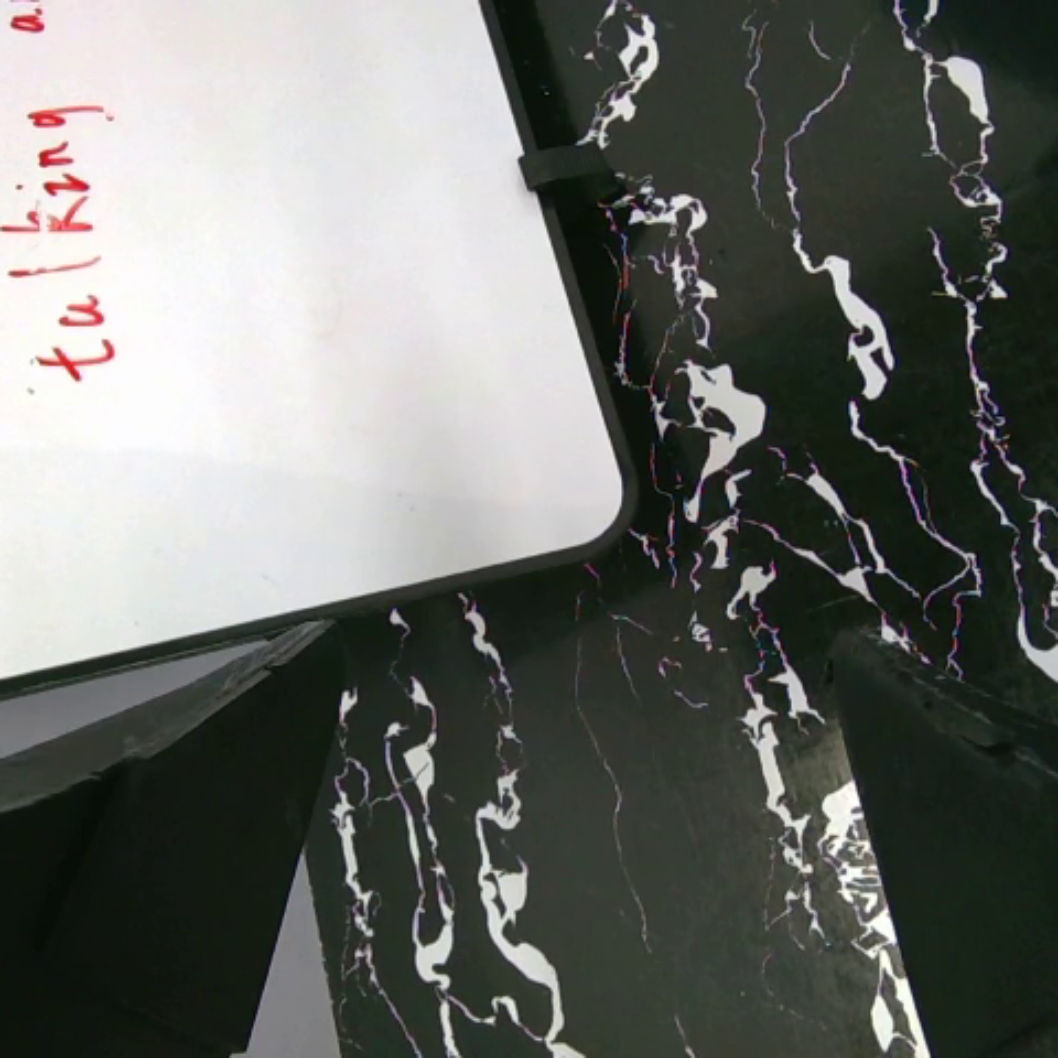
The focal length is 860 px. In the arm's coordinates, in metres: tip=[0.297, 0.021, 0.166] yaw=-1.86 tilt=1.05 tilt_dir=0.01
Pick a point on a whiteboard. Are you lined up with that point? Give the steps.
Whiteboard: pixel (265, 375)
Where the gripper would land if lowered vertically: (802, 642)
Gap right in the image ≈ -0.150 m
Gap up in the image ≈ 0.084 m
Image right, in the arm's axes = (cos(yaw), sin(yaw)) = (cos(-1.86), sin(-1.86)) = (-0.285, -0.958)
Image up, in the arm's axes = (-sin(yaw), cos(yaw)) = (0.958, -0.285)
Move = gap right × image right + gap up × image up = -0.150 × (-0.285, -0.958) + 0.084 × (0.958, -0.285) = (0.123, 0.120) m
Goal = tip + move = (0.297, 0.021) + (0.123, 0.120) = (0.420, 0.141) m
Length of the move = √(0.123² + 0.120²) = 0.172 m
Lined up (within 0.02 m)? 0.172 ≥ 0.02, so no
